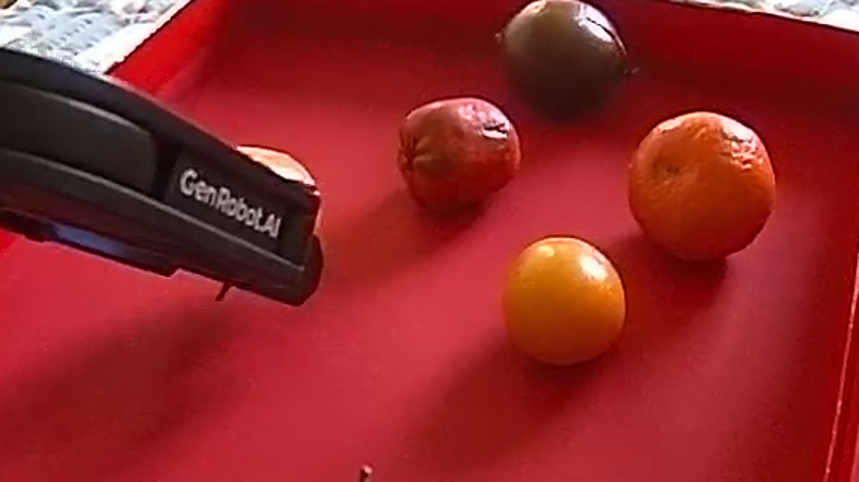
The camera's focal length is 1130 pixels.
Prompt: If I tell a helper to swap the orange fruit at x=701, y=173 with the small red fruit at x=458, y=154, in which direction would they carry the small red fruit at x=458, y=154 across the image, left or right?
A. right
B. left
Response: A

Prompt: In which direction, rightward or leftward from the camera, would a sideways sweep of the orange fruit at x=701, y=173 bring it into contact with the small red fruit at x=458, y=154?
A. rightward
B. leftward
Response: B

